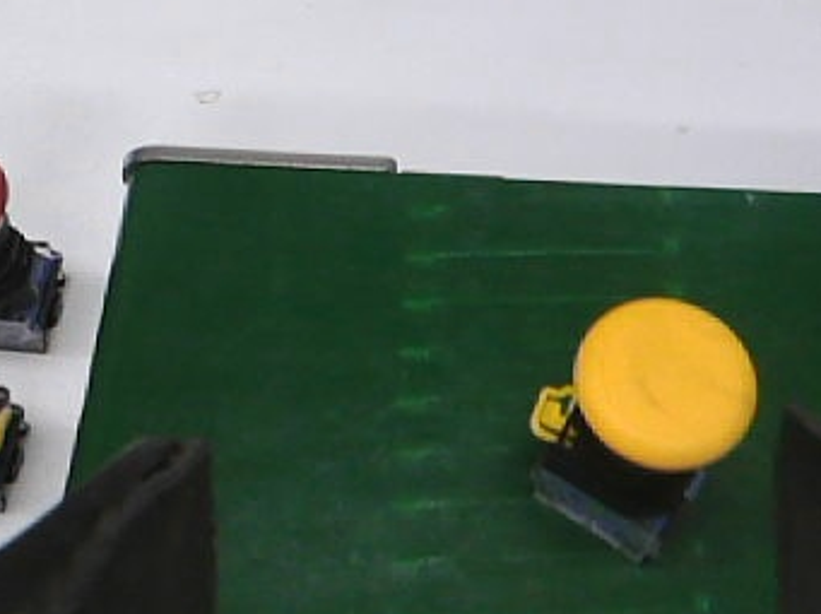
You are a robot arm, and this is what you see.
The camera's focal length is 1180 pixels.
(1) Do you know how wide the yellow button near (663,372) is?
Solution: Approximately 0.040 metres.
